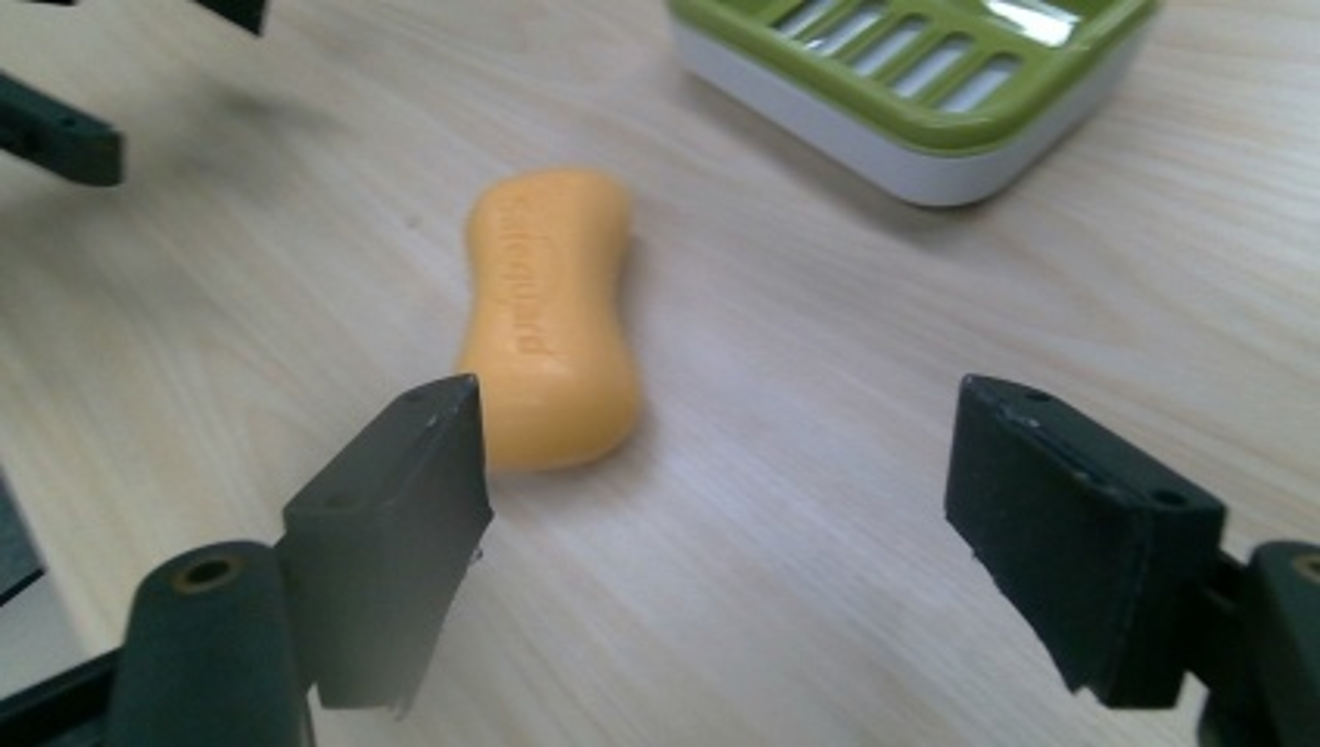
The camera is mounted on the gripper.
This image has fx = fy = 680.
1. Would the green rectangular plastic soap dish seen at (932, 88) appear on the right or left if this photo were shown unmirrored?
Right
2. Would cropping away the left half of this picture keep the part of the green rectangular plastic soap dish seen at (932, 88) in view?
Yes
